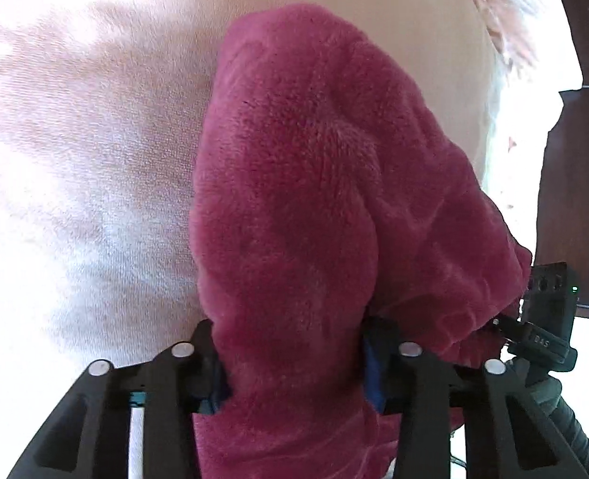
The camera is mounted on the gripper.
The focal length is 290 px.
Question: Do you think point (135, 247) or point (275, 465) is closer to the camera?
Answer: point (275, 465)

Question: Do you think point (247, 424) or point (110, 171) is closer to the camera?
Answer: point (247, 424)

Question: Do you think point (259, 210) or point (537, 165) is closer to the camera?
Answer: point (259, 210)

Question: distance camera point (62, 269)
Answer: 3.8 inches

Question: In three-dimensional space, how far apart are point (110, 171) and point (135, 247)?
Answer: 1.4 inches

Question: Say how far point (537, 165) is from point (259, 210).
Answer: 32.7 inches

